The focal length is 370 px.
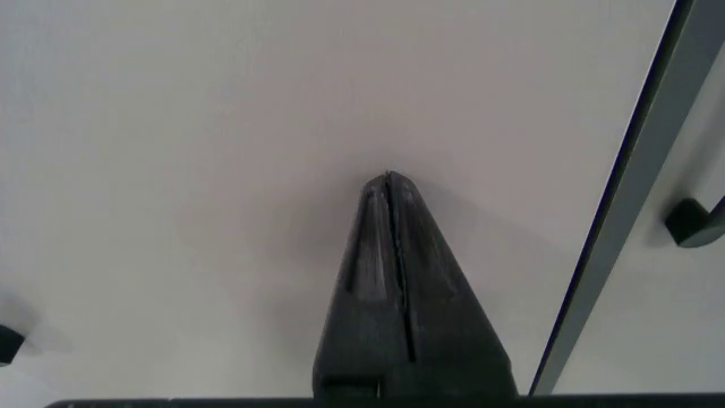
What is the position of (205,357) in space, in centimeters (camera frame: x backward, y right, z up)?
(-21.7, -9.2, -9.1)

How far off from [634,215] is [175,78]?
176 millimetres

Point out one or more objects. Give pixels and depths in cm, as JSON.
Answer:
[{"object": "dark frame post", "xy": [623, 204], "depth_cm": 14.0}]

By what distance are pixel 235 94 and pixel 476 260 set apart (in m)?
0.116

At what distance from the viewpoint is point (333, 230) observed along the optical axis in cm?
15.0

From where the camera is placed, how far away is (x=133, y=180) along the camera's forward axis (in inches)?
5.65

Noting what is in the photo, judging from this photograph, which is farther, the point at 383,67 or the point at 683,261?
the point at 683,261

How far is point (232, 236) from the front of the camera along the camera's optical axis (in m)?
0.156

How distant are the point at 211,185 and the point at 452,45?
0.100 metres

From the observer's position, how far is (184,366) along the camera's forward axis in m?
0.223

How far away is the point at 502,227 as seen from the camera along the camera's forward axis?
149 mm

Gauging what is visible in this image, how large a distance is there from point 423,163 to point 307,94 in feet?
0.153

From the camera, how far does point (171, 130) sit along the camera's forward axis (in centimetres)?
13.1

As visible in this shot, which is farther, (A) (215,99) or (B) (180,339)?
(B) (180,339)

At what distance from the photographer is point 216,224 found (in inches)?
6.01

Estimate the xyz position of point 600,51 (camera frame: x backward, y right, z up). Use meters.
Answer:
(-0.109, 0.071, 0.045)

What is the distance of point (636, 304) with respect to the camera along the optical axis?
0.178 metres
